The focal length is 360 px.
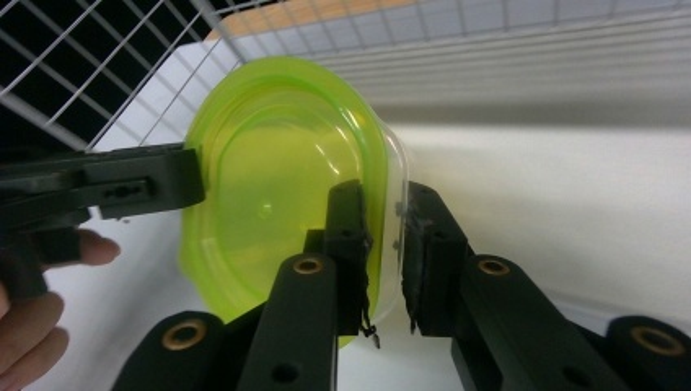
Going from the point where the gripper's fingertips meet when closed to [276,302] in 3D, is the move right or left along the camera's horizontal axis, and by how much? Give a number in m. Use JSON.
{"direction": "left", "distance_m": 0.020}

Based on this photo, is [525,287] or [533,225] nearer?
[525,287]

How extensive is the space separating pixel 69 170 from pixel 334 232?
0.12 meters

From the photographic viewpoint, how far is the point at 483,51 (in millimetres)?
214

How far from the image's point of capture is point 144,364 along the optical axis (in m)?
0.05

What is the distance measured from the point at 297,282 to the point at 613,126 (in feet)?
0.53

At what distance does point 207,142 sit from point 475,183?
0.12 m

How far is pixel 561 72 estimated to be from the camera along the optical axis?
181 millimetres

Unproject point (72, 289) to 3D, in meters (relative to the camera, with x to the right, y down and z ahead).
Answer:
(-0.221, 0.076, 0.285)

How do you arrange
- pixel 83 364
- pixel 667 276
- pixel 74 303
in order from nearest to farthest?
pixel 667 276, pixel 83 364, pixel 74 303

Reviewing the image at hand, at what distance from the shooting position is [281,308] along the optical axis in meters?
0.06

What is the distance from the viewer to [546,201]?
0.15 metres

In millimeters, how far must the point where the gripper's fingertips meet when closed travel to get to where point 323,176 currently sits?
22

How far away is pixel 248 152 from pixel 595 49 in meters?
0.18

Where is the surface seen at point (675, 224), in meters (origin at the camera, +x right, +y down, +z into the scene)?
(0.118, 0.010, 0.125)

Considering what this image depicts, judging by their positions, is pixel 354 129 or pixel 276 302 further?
pixel 354 129

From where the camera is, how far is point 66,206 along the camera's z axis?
0.432ft

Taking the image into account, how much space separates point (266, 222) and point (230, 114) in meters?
0.04

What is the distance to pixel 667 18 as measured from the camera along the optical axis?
17.2 cm

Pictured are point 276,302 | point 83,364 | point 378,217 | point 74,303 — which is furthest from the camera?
point 74,303

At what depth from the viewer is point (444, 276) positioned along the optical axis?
7.5 cm

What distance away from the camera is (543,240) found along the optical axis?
14.2 centimetres

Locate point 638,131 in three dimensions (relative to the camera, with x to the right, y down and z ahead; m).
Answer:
(0.124, -0.027, 0.149)

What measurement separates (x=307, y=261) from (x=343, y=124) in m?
0.05

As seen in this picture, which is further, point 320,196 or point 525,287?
point 320,196

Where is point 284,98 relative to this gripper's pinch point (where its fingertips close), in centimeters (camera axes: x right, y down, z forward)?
(-3.0, -4.1, 1.4)

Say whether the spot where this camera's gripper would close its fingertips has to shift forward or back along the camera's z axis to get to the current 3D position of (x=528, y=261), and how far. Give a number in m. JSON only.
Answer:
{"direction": "forward", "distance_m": 0.027}
